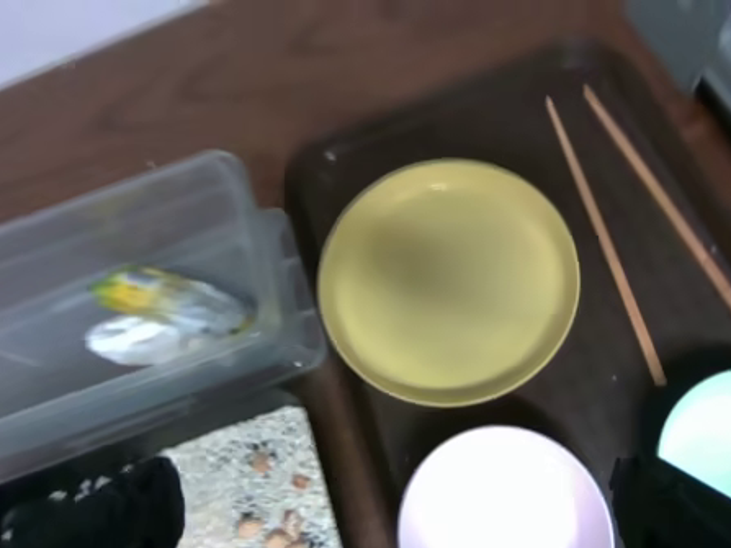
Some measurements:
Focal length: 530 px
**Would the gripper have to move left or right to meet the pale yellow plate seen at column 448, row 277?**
Right.

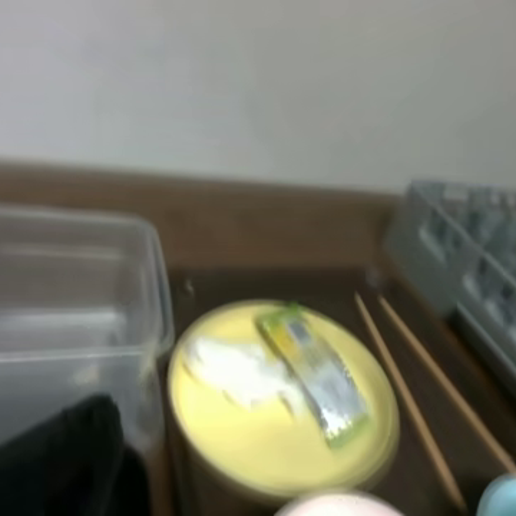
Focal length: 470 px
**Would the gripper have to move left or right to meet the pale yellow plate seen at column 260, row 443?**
Left.

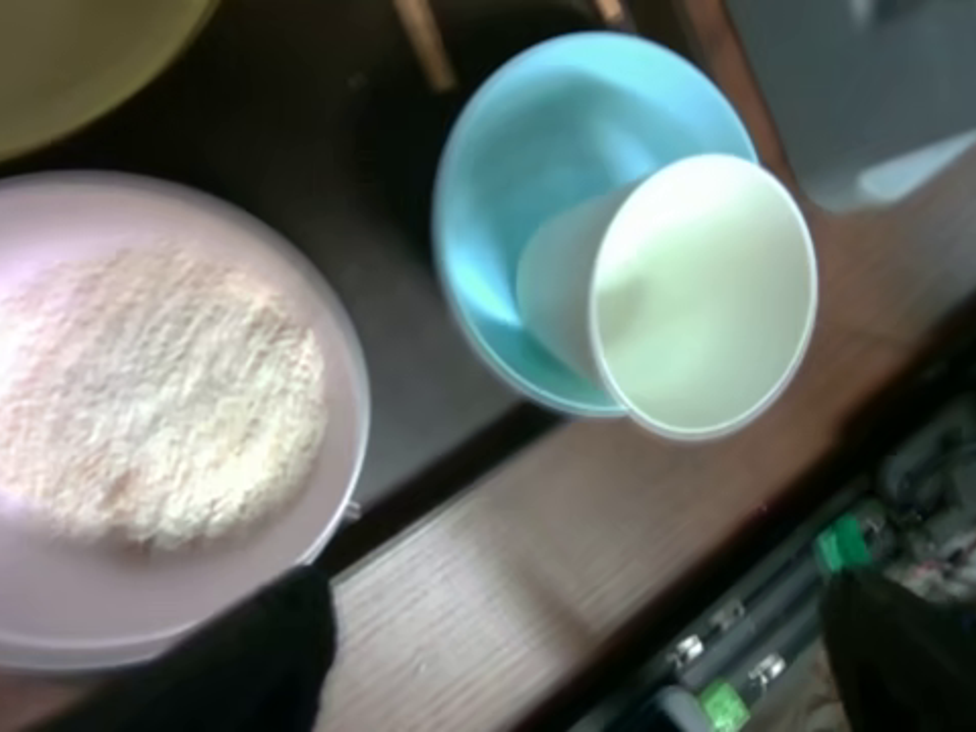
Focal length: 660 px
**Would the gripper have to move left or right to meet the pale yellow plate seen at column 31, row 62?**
Left.

